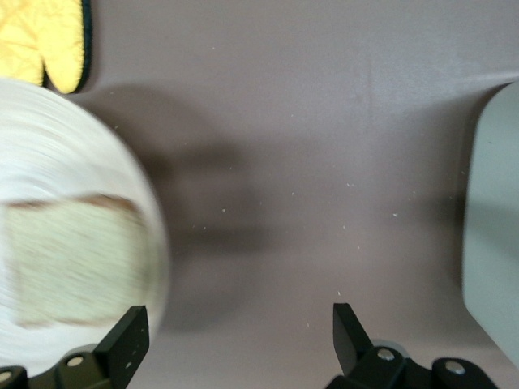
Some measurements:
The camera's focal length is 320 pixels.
[request] Exercise: find the lateral displacement from the fingertips to the plate seen at (60, 154). Reply in plain English.
[reply] Taken left-right from the claw, the plate seen at (60, 154) is located 18.2 cm to the left.
[request] Please say if the bread seen at (79, 250) is on the left or right of the tool. Reply in plain English.
[reply] To center on the bread seen at (79, 250), the arm must translate left.
[request] I need the approach-axis distance from the fingertips to the plate seen at (60, 154). Reply in plain English.
[reply] Along the tool axis, the plate seen at (60, 154) sits beyond the tool tip by 15.0 cm.
